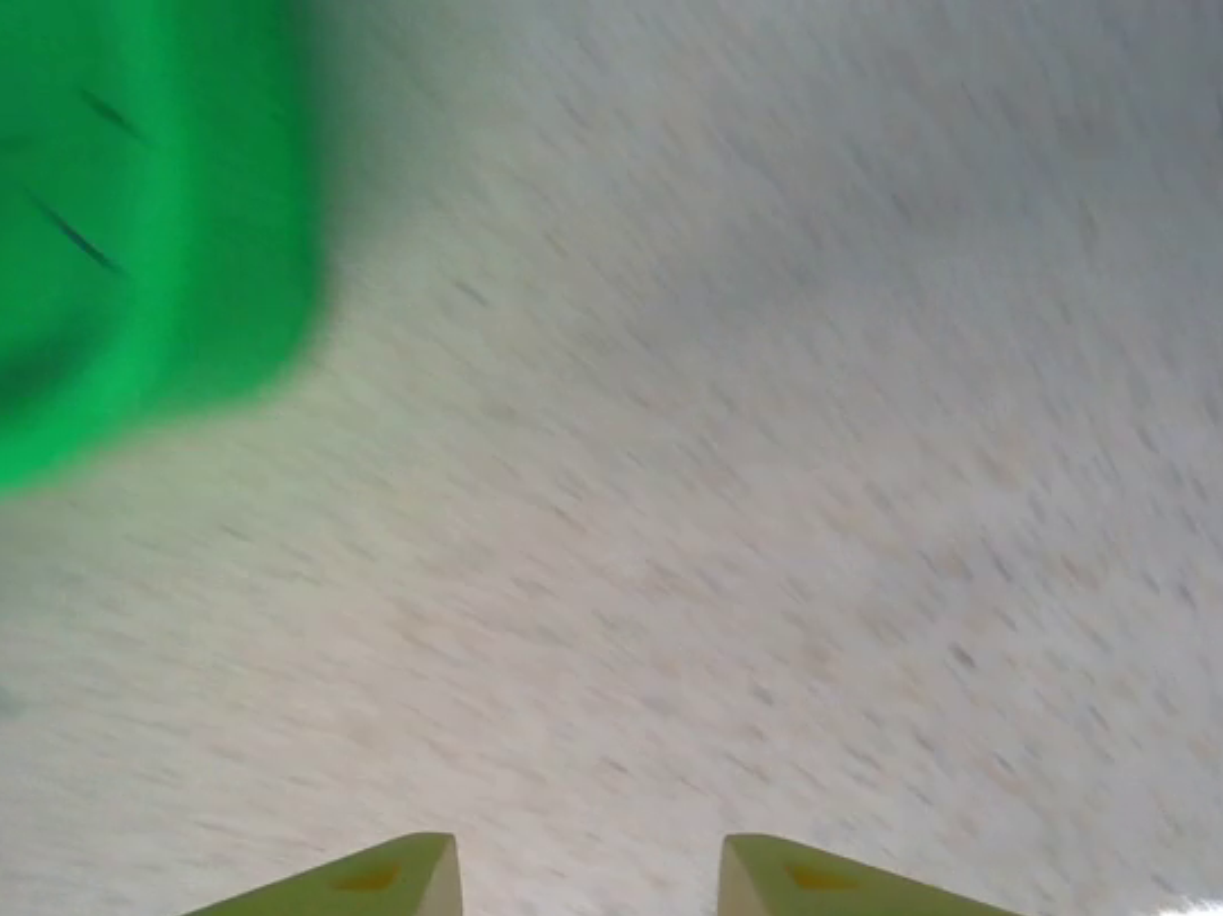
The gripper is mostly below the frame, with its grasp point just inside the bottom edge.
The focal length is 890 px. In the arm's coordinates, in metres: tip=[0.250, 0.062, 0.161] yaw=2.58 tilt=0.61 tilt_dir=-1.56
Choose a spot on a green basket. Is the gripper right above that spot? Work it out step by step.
Green basket: pixel (84, 179)
Where the gripper would land: (788, 707)
Offset right in the picture ~ -0.243 m
Offset up in the picture ~ 0.180 m
Picture right, in the arm's axes = (cos(yaw), sin(yaw)) = (cos(2.58), sin(2.58)) = (-0.846, 0.533)
Picture up, in the arm's axes = (-sin(yaw), cos(yaw)) = (-0.533, -0.846)
Move = offset right * picture right + offset up * picture up = -0.243 * (-0.846, 0.533) + 0.180 * (-0.533, -0.846) = (0.110, -0.282) m
Goal = tip + move = (0.250, 0.062) + (0.110, -0.282) = (0.360, -0.220) m
Distance to move = sqrt(0.110**2 + (-0.282)**2) = 0.303 m
Lined up (within 0.02 m)? 0.303 >= 0.02, so no
